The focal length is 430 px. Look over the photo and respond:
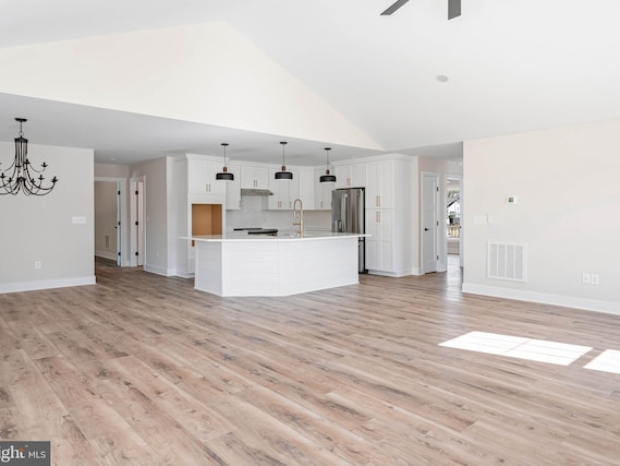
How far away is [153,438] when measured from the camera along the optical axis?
7.74 feet

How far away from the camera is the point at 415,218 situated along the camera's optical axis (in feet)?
28.4

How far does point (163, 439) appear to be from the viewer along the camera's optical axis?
2.35 metres

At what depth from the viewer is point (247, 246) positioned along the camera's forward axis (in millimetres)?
6479

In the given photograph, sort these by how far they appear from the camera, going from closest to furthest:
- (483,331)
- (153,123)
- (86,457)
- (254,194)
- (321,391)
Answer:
(86,457), (321,391), (483,331), (153,123), (254,194)

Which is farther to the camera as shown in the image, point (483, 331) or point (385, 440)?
point (483, 331)

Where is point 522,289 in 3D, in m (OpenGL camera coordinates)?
(3.04, -0.81, -6.07)

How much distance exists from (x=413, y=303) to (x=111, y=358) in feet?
12.3

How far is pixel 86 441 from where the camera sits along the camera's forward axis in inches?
92.2

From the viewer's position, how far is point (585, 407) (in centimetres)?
267

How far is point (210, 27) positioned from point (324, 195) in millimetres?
5584

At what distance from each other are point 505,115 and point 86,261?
725cm

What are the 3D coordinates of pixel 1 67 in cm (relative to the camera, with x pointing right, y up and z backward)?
(-283, 152, -405)

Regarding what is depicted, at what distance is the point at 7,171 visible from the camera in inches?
277

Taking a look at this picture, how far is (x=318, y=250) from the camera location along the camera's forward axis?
6.90m

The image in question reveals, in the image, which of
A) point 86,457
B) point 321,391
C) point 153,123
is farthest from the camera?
point 153,123

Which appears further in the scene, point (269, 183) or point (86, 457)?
point (269, 183)

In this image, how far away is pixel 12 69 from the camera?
4.11m

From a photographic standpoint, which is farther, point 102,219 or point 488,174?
point 102,219

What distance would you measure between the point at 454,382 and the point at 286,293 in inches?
142

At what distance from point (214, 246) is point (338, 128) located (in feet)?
8.92

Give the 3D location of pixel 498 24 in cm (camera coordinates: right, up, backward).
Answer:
(182, 201, -411)

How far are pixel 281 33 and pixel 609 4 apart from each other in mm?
3298
